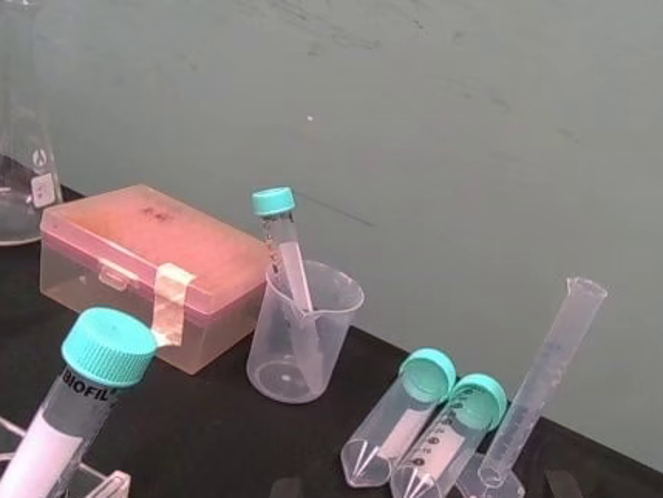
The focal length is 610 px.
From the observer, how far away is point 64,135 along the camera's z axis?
0.88 meters

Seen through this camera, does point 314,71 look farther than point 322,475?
Yes

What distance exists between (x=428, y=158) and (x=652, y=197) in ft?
0.78

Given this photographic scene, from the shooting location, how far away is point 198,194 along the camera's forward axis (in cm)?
81.9

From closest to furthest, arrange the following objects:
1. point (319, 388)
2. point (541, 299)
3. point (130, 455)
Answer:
1. point (130, 455)
2. point (319, 388)
3. point (541, 299)

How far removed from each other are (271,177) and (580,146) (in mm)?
364

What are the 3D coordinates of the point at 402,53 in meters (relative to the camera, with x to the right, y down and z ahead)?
(0.077, -0.209, 0.657)

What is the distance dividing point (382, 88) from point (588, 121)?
0.22m

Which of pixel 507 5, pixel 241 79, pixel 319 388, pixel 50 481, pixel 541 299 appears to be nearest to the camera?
pixel 50 481

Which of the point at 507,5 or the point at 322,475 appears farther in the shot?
the point at 507,5

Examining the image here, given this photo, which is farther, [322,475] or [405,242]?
[405,242]

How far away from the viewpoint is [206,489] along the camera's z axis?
28.7cm

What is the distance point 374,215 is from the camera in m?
0.72

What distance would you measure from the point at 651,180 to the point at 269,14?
451mm

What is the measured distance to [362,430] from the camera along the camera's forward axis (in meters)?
0.33

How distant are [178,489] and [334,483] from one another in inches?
3.05

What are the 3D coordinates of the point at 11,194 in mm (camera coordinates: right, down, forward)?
(-203, -34, 409)

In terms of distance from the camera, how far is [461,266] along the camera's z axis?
0.70m

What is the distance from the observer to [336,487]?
30.6cm

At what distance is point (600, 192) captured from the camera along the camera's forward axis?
2.003ft

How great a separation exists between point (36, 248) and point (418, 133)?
1.326 ft

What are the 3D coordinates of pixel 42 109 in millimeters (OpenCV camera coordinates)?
(-188, -91, 422)

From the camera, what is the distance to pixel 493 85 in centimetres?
62.7
